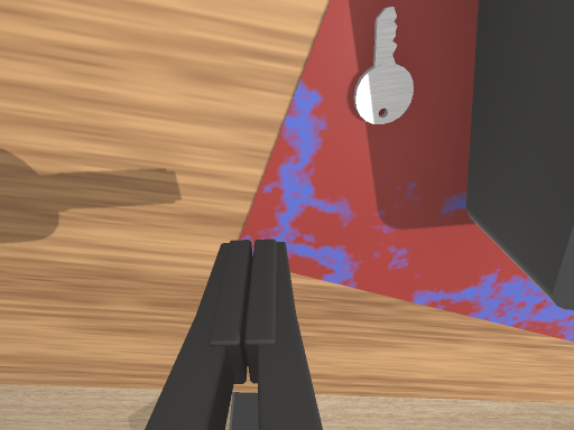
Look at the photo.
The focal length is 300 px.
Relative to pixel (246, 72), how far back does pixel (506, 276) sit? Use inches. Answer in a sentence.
Pixel (506, 276) is farther by 2.9 inches.

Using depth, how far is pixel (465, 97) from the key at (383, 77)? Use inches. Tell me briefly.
Close to 1.5 inches.

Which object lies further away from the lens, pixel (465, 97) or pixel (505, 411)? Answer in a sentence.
Pixel (505, 411) is further away.

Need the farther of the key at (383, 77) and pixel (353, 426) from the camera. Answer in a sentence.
Pixel (353, 426) sits farther back.

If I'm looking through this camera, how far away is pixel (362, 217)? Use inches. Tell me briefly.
6.4 inches from the camera.

